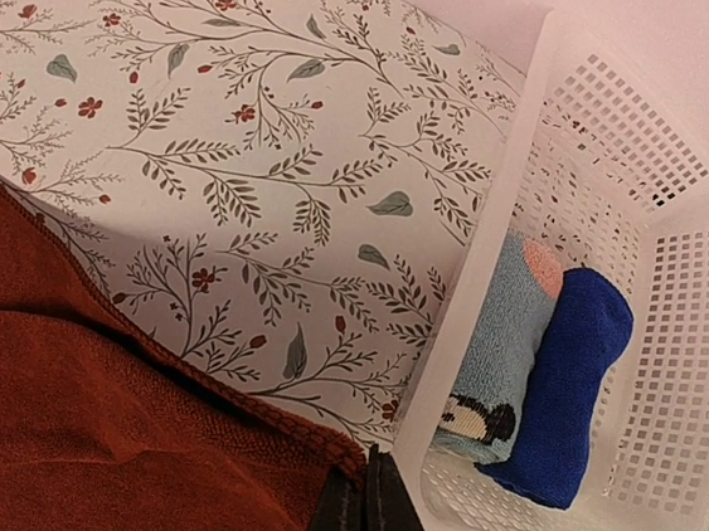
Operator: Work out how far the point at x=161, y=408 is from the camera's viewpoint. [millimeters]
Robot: roughly 179 millimeters
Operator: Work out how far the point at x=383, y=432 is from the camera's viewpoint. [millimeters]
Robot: roughly 249 millimeters
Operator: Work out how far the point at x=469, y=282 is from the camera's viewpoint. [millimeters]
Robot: roughly 170 millimeters
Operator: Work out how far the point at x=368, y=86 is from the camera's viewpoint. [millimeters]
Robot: roughly 300 millimeters
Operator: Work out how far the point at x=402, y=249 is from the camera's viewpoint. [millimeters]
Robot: roughly 279 millimeters
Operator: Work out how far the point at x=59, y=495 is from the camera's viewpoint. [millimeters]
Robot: roughly 170 millimeters
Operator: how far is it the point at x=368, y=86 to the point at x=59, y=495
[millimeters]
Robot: roughly 334 millimeters
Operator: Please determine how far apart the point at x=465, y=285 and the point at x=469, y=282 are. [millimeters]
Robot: roughly 2 millimeters
